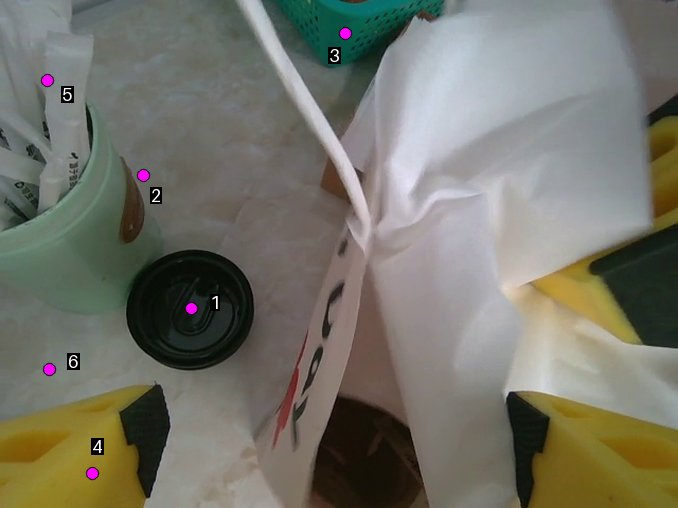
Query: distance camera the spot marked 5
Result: About 0.155 m
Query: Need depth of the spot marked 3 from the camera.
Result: About 0.383 m
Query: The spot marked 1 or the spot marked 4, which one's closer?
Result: The spot marked 4
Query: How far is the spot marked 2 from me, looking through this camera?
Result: About 0.373 m
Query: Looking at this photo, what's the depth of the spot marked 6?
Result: About 0.309 m
